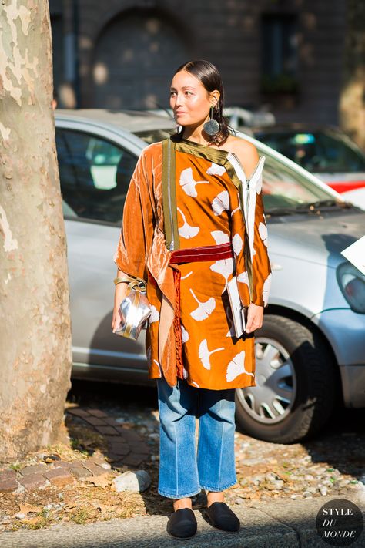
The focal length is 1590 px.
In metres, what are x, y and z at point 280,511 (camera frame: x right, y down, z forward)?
(0.41, 0.99, 6.65)

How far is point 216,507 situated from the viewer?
21.0 feet

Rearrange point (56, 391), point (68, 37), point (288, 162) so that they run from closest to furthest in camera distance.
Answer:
point (56, 391) → point (288, 162) → point (68, 37)

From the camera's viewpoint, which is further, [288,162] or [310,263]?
[288,162]

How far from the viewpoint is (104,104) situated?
37.0 metres

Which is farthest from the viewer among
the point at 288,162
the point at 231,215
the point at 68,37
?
the point at 68,37

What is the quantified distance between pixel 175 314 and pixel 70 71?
28721 millimetres

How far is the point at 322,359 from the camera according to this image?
8119mm

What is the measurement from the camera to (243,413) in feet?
28.3

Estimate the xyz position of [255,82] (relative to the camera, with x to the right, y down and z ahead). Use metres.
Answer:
(1.75, -4.62, 38.26)

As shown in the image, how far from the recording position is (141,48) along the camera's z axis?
37.0 metres

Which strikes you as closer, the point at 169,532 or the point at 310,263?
the point at 169,532

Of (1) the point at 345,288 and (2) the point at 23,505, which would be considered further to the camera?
(1) the point at 345,288

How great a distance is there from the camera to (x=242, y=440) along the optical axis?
8.65m

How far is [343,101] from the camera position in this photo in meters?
24.5

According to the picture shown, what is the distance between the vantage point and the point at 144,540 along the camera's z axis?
6076 mm

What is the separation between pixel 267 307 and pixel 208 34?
95.8 ft

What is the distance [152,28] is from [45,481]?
101ft

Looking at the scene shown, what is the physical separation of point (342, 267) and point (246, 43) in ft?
99.1

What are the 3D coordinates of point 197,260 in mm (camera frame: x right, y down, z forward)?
(58, -53, 6086)

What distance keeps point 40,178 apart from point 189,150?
1236 millimetres

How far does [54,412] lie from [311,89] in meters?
32.3

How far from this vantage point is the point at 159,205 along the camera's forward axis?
614 cm
